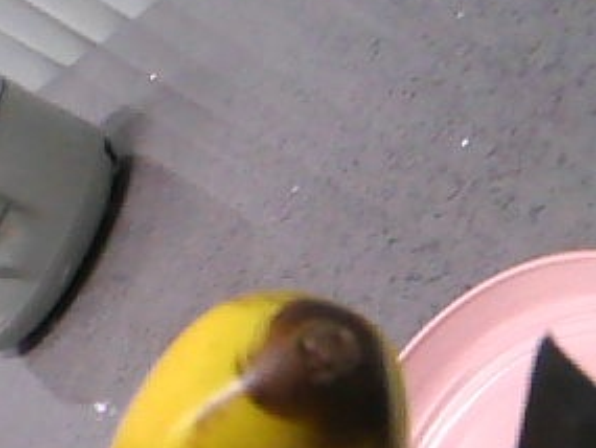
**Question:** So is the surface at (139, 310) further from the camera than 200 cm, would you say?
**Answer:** no

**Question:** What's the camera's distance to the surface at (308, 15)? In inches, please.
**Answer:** I'd say 30.5 in.

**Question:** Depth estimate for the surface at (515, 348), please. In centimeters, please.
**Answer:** It's 41.1 cm away.

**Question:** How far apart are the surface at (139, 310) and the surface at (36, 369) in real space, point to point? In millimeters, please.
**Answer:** Approximately 181 mm.

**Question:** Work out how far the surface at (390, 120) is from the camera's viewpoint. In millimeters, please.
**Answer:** Depth: 601 mm.

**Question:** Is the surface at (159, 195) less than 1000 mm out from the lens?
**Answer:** yes

